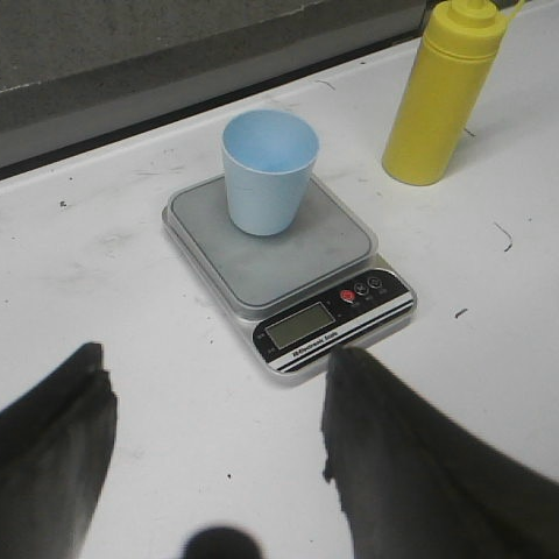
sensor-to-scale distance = 18in
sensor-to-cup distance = 18in
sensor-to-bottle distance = 17in
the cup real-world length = 4in
